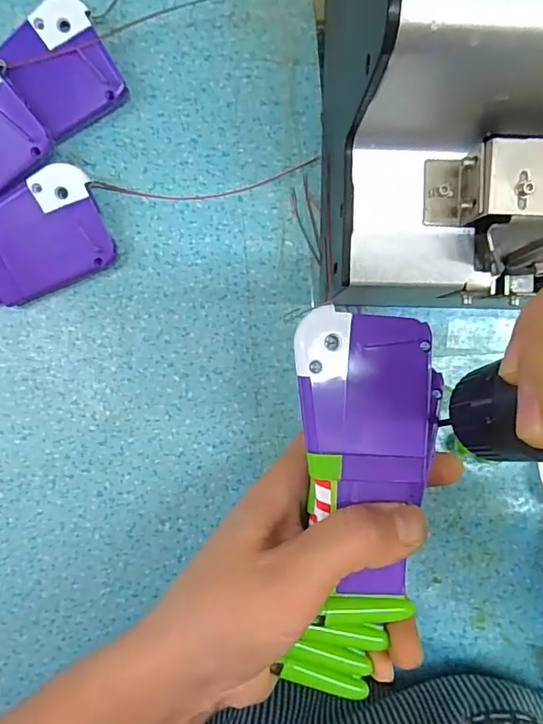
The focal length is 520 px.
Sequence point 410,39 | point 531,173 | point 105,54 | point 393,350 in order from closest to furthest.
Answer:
point 410,39 → point 531,173 → point 393,350 → point 105,54

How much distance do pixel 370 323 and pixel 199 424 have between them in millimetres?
121

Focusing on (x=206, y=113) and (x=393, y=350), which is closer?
(x=393, y=350)

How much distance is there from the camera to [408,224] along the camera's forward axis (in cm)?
19.8

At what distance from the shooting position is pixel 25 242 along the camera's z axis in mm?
255

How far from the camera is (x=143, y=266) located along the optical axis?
0.902 feet

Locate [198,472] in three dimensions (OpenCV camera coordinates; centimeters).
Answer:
(-3.9, 6.0, 27.8)

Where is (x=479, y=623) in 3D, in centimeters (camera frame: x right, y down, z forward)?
(11.3, 14.2, 28.0)

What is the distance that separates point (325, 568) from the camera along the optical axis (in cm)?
18.1

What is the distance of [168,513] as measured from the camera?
27.8 centimetres

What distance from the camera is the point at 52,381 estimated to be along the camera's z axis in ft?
0.902

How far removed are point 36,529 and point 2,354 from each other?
9.5cm

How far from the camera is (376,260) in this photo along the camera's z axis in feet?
0.649

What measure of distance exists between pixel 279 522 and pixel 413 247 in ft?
0.395

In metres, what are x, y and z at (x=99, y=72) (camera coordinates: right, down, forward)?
(-0.085, -0.143, 0.256)

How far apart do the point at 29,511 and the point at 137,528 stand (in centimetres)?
5.8

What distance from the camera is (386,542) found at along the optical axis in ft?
0.600

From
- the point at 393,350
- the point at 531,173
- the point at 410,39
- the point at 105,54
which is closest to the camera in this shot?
the point at 410,39

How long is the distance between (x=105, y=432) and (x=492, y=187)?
0.215 metres

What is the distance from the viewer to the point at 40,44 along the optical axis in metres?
0.251

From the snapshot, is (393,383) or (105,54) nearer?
(393,383)

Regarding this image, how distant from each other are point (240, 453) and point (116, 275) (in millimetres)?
116

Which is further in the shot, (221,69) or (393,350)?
(221,69)
